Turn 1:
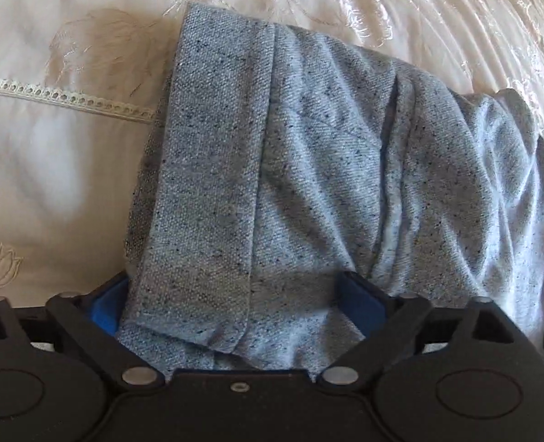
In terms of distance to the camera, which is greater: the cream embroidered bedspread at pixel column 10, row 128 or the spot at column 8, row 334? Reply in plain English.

Between the cream embroidered bedspread at pixel column 10, row 128 and the spot at column 8, row 334, the one lying at greater depth is the cream embroidered bedspread at pixel column 10, row 128.

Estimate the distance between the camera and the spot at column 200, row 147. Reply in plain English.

Along the camera's viewing axis, the spot at column 200, row 147 is 11.4 cm out.

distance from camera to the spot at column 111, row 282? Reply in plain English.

Relative to the camera, the spot at column 111, row 282 sits at a depth of 10.8 cm.

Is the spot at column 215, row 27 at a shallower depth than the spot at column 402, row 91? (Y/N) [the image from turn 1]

Y

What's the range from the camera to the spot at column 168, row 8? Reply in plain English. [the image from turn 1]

The spot at column 168, row 8 sits 14.2 cm from the camera.

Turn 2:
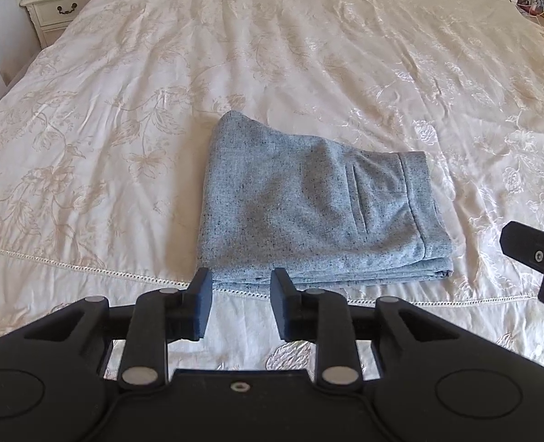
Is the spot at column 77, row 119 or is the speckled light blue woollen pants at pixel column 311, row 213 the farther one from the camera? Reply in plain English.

Out of the spot at column 77, row 119 and the speckled light blue woollen pants at pixel column 311, row 213, the one further from the camera is the spot at column 77, row 119.

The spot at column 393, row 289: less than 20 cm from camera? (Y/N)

N

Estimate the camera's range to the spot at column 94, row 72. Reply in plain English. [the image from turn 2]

The spot at column 94, row 72 appears at a camera distance of 56.4 cm.

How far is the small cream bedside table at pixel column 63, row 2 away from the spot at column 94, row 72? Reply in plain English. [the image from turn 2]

A straight line from the small cream bedside table at pixel column 63, row 2 to the spot at column 94, row 72 would be 116.0 cm long.

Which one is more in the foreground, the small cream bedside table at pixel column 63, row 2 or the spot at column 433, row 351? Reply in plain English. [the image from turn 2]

Checking the small cream bedside table at pixel column 63, row 2 against the spot at column 433, row 351, the one with less depth is the spot at column 433, row 351.

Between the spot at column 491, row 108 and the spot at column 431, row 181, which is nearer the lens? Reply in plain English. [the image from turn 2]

Checking the spot at column 431, row 181 against the spot at column 491, row 108, the one with less depth is the spot at column 431, row 181.

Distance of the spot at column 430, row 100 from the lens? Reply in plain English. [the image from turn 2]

The z-distance from the camera to the spot at column 430, row 100 is 56.0 cm.

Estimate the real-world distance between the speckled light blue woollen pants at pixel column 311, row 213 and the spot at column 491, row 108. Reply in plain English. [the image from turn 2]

The actual distance between the speckled light blue woollen pants at pixel column 311, row 213 and the spot at column 491, row 108 is close to 50.5 cm.

